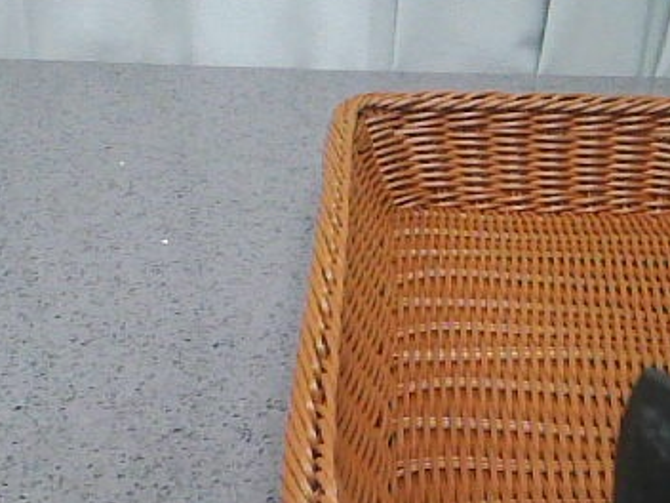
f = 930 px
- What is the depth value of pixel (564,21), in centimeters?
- 71.5 centimeters from the camera.
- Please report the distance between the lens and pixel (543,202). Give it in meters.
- 0.517 meters.
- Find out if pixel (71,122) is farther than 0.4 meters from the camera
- Yes
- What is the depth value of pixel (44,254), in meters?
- Depth: 0.486 meters.
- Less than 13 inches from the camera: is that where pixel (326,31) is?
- No
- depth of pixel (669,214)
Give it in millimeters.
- Looks like 513 millimeters.
